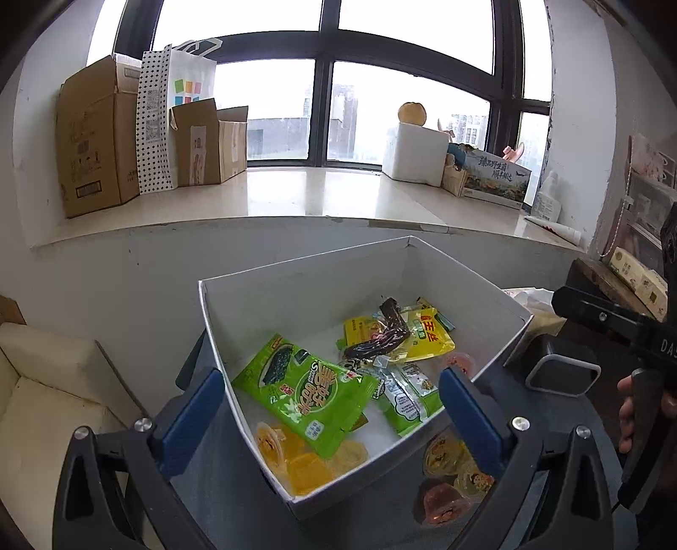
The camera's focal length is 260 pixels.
Operator: closer one? the spot at (197,207) / the spot at (502,120)
Reply in plain English.
Robot: The nearer to the camera, of the spot at (197,207) and the spot at (502,120), is the spot at (197,207).
Operator: For the spot at (466,464) and the spot at (393,159), whose distance to the camera is larger? Reply in plain English.
Robot: Seen from the camera, of the spot at (466,464) and the spot at (393,159) the further one is the spot at (393,159).
Operator: The spot at (282,228) is further than the spot at (312,392) by how much? Reply in plain English.
Robot: From the viewpoint, the spot at (282,228) is farther than the spot at (312,392) by approximately 0.136 m.
Operator: What depth would a depth sensor at the camera report for the spot at (258,490)? Reply in plain English.
Robot: The depth at the spot at (258,490) is 0.174 m.
Operator: How far off is the spot at (282,228) from the spot at (393,159)? Reply in plain English.
Robot: The spot at (393,159) and the spot at (282,228) are 0.498 m apart.
Operator: What's the straight distance from the spot at (502,120) over to the spot at (258,490)? Reply in plain English.
Robot: The spot at (258,490) lies at a distance from the spot at (502,120) of about 1.263 m.
Operator: What's the 3D distance the spot at (312,392) to the spot at (466,464)? Reply in plain English.
Robot: The actual distance between the spot at (312,392) and the spot at (466,464) is close to 0.165 m.
